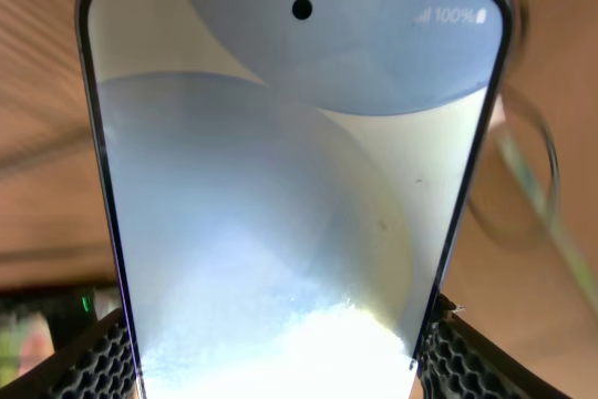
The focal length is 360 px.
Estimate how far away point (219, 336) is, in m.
0.090
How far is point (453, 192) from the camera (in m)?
0.074
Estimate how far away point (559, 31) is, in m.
0.335
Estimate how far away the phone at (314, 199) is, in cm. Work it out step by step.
Physical span ≈ 7.5 cm
Opposite edges: (105, 199), (464, 199)
Span in pixels = 464 − 105 = 359 px
Distance = focal length × physical span ÷ span in pixels = 360 × 7.5 ÷ 359 = 7.5 cm
